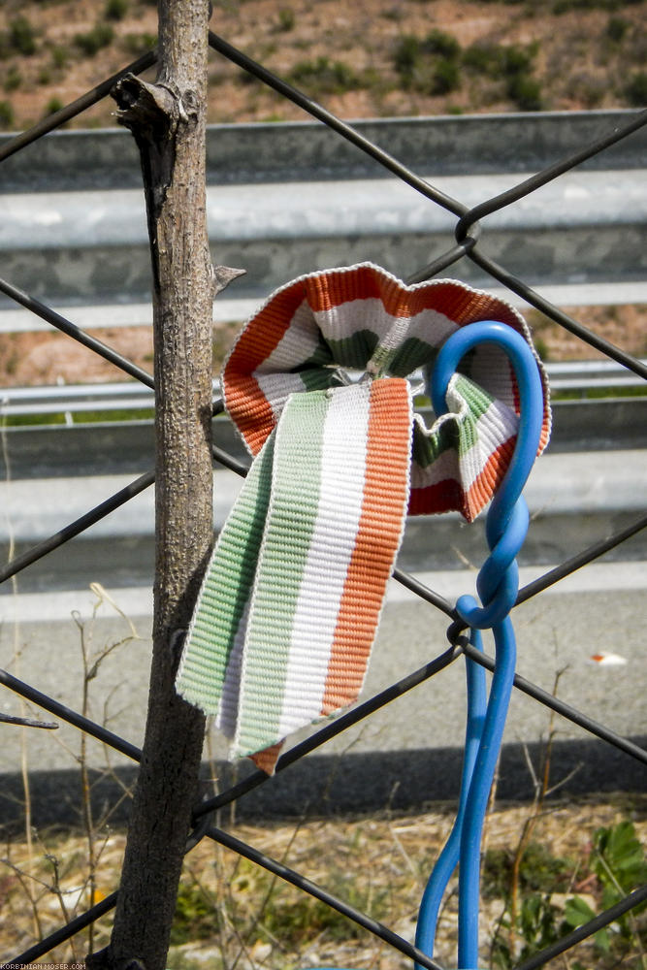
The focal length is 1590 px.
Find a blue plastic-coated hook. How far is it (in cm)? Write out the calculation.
Pixel: (525, 400)
Edges: (476, 324), (503, 528)
Size in the image = √((503 - 476)² + (528 - 324)²) = 206 px
True size ≈ 3.3 cm
Depth = focal length · true size / size in the image = 1590 · 3.3 / 206 = 25.5 cm
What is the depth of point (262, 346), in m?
0.257
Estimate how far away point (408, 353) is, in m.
0.262
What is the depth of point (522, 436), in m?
0.257
